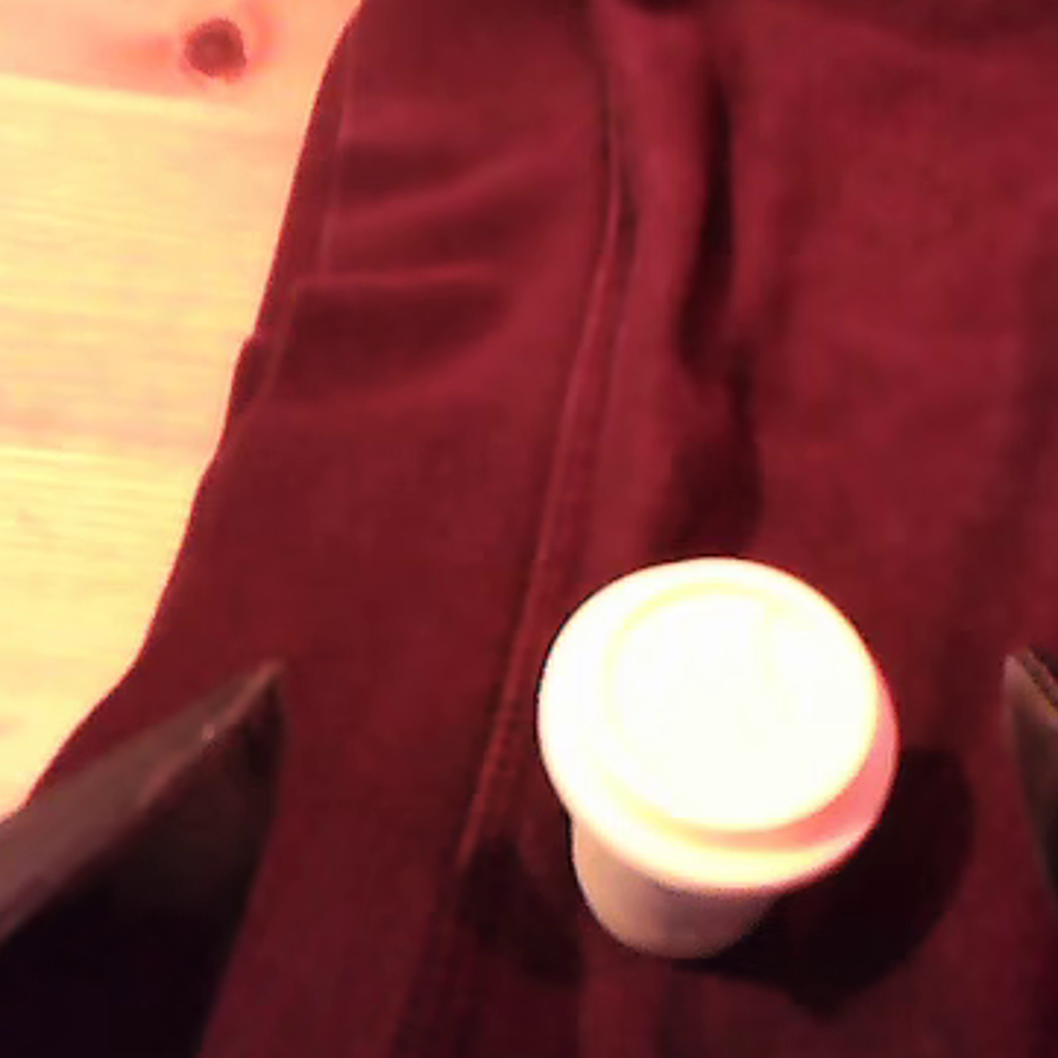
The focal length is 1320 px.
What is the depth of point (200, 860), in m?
0.11
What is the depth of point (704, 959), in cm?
15.8
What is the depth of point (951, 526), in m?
0.20
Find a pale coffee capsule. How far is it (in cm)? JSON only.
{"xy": [713, 748], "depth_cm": 13.2}
